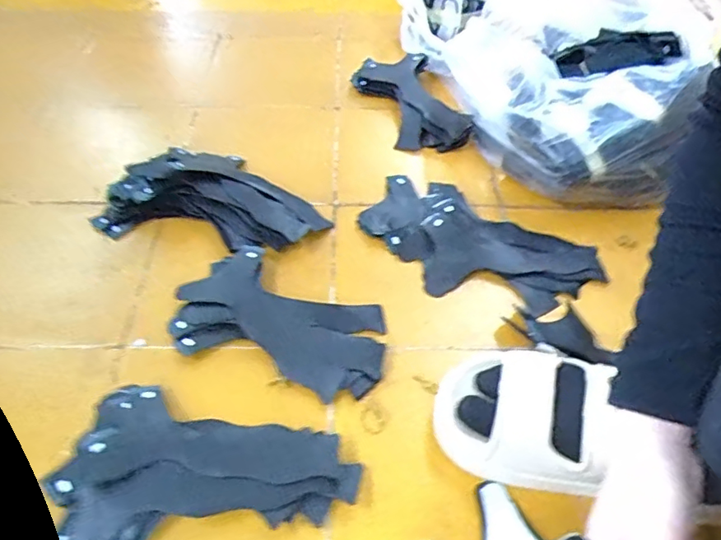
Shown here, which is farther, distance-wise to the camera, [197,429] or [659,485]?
[197,429]

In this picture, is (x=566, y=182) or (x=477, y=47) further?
(x=477, y=47)

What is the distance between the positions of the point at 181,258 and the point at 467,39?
19.48 inches

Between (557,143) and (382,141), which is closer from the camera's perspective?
(557,143)

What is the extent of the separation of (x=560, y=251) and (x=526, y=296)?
0.077m

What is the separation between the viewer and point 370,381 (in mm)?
499

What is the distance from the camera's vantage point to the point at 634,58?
0.655 m

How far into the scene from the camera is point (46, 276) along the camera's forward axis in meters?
0.574

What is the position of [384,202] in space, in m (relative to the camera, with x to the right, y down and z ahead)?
(0.028, -0.078, 0.637)

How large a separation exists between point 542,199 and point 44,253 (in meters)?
0.569

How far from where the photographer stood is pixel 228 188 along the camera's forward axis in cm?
62.5

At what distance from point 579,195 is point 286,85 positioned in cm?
54.2

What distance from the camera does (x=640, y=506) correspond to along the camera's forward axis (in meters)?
0.304

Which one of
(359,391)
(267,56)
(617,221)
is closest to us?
(359,391)

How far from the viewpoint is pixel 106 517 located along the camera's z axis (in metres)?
0.405

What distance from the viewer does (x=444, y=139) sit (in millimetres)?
715

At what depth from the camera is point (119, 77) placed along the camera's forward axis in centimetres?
96.7

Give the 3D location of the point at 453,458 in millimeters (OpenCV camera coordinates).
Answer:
(77, 156, 452)

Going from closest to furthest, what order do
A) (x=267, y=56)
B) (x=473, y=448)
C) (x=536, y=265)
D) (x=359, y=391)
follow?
(x=473, y=448), (x=359, y=391), (x=536, y=265), (x=267, y=56)

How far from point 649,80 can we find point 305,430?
1.667 ft

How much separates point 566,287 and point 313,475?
12.81 inches

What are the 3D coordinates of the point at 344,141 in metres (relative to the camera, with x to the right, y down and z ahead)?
(-0.021, -0.168, 0.715)

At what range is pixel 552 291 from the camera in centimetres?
57.1
